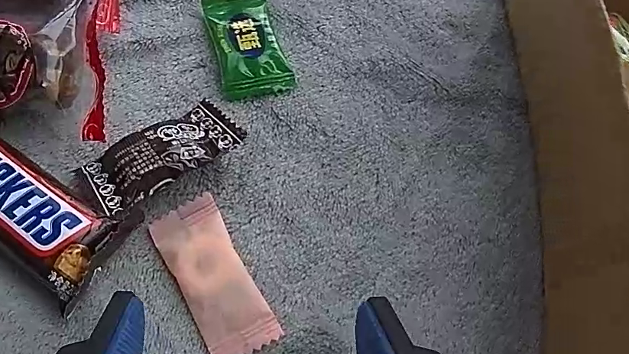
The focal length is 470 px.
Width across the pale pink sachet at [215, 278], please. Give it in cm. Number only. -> 2.0
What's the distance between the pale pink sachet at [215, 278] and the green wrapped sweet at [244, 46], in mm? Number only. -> 80
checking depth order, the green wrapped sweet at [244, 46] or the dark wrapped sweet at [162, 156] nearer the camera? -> dark wrapped sweet
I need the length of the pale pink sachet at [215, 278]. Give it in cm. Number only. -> 4.9
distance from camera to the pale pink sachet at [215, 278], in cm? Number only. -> 13.6
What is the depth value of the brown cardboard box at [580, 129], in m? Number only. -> 0.121
